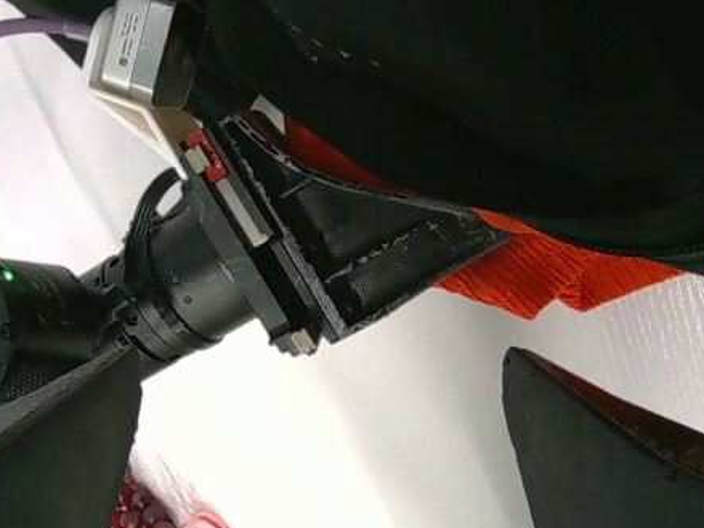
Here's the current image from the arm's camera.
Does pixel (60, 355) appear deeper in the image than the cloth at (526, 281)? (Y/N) N
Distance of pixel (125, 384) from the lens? roughly 13.5 cm
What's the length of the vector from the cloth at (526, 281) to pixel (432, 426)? roughly 14.3 cm
